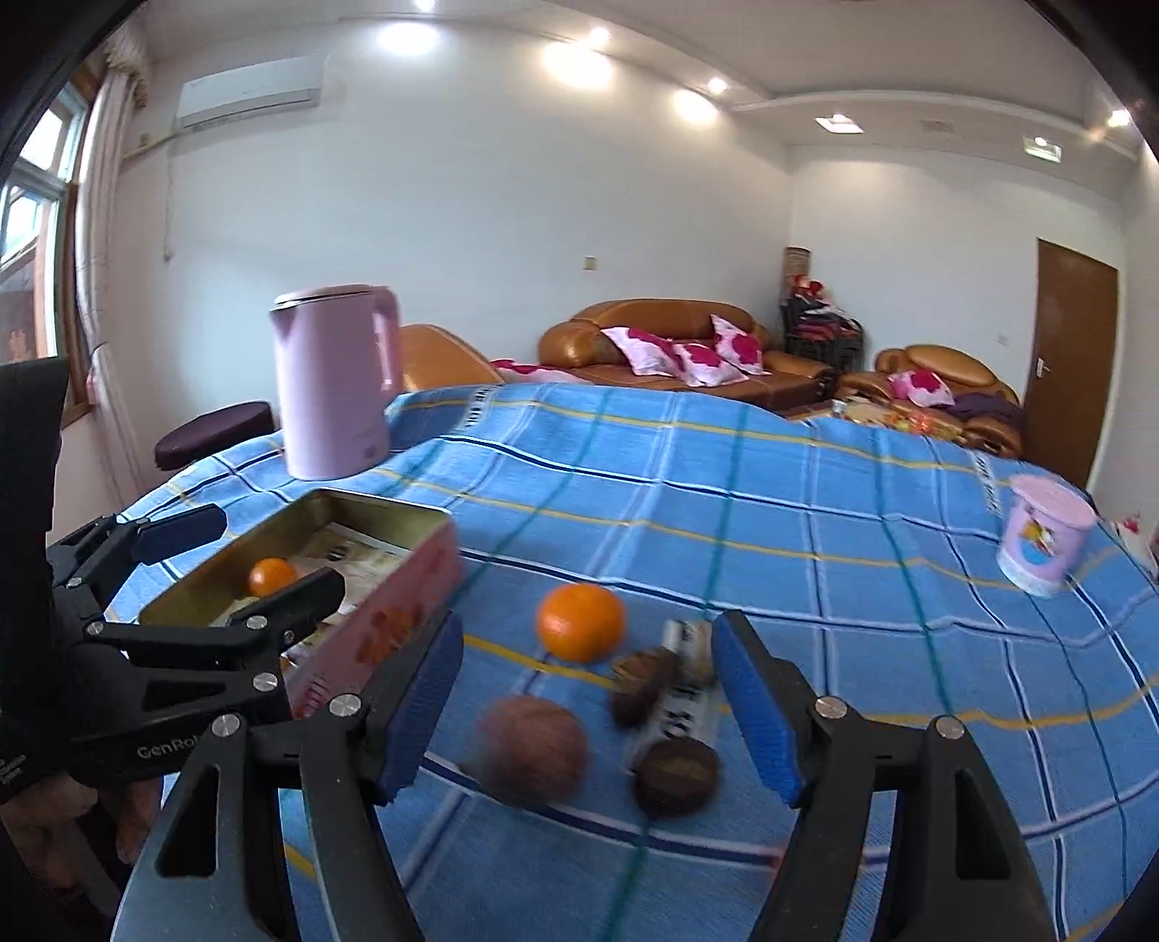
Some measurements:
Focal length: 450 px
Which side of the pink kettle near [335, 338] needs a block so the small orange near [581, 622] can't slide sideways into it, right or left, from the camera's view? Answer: right
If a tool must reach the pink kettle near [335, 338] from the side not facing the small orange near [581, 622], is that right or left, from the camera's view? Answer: left
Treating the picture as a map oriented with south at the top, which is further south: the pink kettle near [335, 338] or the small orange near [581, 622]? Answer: the pink kettle
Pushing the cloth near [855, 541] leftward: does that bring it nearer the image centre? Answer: yes
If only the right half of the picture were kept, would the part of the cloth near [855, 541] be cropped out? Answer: no
